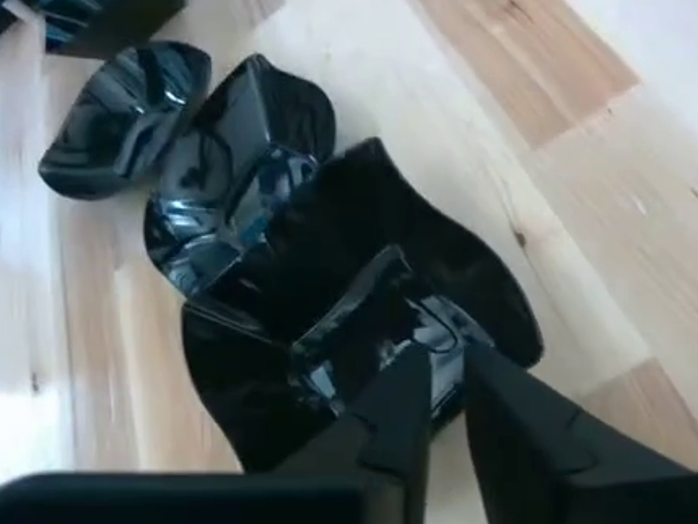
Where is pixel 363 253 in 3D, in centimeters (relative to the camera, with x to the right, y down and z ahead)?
(0.4, -0.2, 14.0)

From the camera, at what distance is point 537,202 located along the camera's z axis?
0.525 feet

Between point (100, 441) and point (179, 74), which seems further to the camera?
point (179, 74)

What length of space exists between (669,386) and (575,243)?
1.85 inches

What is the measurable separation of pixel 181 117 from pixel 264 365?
152 millimetres

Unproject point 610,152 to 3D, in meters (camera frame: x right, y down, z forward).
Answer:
(0.079, -0.033, 0.153)

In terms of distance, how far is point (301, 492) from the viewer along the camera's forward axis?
0.035 meters

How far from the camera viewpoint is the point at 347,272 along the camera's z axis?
0.140m

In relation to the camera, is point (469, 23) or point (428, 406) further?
point (469, 23)

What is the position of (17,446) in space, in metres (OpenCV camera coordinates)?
(-0.151, 0.085, 0.252)

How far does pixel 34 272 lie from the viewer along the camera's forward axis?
0.297 m

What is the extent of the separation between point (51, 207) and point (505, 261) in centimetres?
26.5

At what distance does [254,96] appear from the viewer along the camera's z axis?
0.195 metres

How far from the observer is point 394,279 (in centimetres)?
13.2

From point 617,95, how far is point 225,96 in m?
0.138

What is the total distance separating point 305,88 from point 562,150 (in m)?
0.092

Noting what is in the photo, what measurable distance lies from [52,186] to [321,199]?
188 mm

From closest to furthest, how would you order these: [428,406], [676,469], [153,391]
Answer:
1. [676,469]
2. [428,406]
3. [153,391]

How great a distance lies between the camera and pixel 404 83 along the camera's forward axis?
8.14 inches

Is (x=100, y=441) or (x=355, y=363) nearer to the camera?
(x=355, y=363)

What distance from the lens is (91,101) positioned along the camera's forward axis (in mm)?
277

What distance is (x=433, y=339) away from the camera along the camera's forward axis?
0.122m

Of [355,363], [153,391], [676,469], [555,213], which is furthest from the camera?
[153,391]
